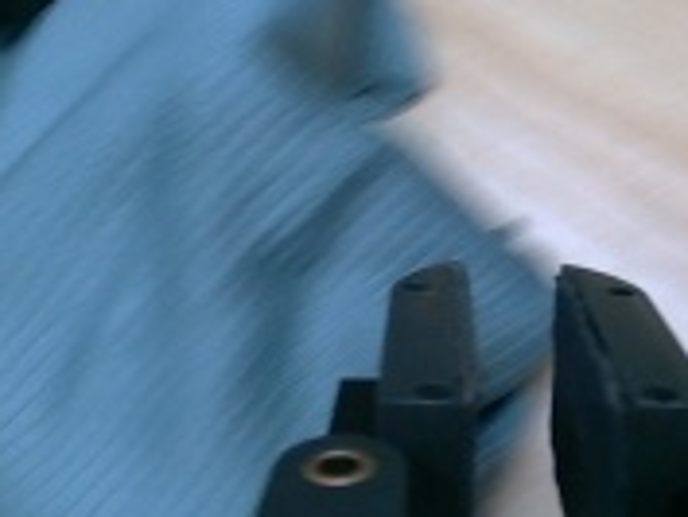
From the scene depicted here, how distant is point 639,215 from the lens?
0.519 feet

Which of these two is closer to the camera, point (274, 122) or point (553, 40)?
point (274, 122)

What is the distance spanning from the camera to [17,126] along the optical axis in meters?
0.167

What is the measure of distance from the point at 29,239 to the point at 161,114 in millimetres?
31

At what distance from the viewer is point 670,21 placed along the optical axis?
183 millimetres

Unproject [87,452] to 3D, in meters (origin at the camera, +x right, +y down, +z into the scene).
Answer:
(-0.039, 0.030, 0.134)

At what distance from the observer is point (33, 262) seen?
15.0 cm

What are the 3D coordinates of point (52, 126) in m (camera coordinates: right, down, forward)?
(-0.052, -0.023, 0.160)

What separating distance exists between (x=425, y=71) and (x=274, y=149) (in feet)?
0.197

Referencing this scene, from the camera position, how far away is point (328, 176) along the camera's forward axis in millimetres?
141

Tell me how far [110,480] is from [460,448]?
0.240ft

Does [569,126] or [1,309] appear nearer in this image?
[1,309]

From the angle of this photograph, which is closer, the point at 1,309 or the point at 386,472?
the point at 386,472

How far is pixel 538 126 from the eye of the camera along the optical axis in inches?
6.88

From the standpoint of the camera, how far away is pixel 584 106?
17.5 centimetres

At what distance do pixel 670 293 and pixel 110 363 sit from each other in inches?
3.84

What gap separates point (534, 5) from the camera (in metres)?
0.193

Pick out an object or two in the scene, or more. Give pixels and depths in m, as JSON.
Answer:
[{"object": "cloth", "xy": [103, 235], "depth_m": 0.149}]
